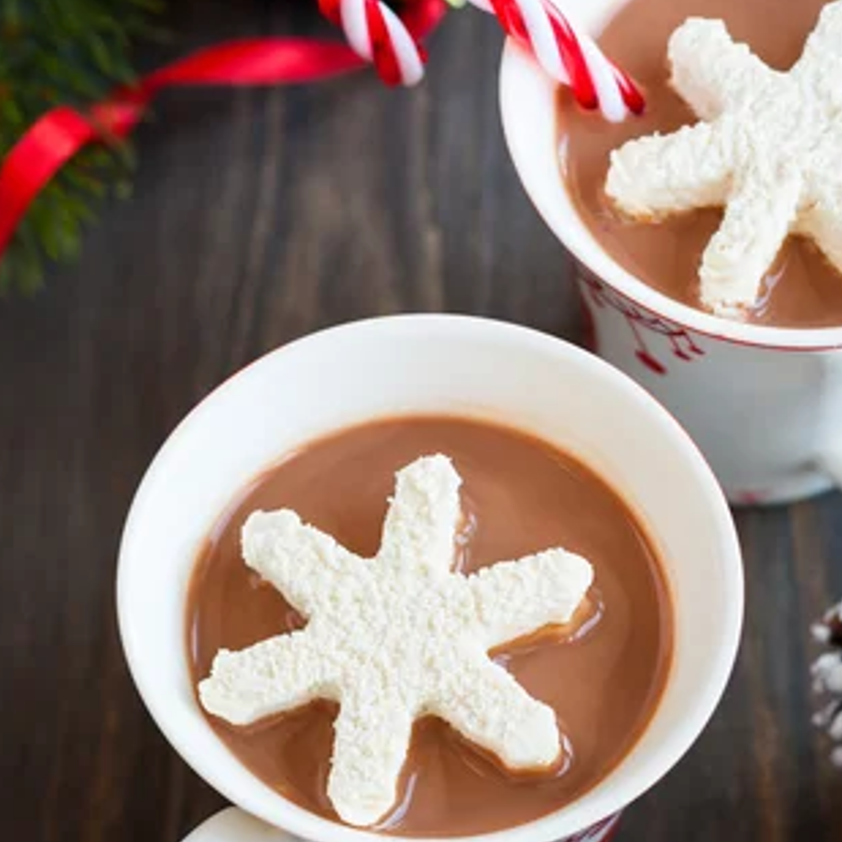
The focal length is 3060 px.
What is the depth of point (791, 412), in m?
0.496
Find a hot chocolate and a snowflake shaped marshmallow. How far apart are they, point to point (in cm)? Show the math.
Hot chocolate: at (489, 532), depth ≈ 46.7 cm
Snowflake shaped marshmallow: at (399, 638), depth ≈ 44.4 cm
Offset in the image plane ≈ 1.9 cm
Depth offset = 46.7 - 44.4 = 2.3 cm
Straight-line distance = sqrt(offset in the image plane^2 + depth offset^2) = sqrt(1.9^2 + 2.3^2) = 3.0 cm
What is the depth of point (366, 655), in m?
0.444
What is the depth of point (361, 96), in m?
0.569
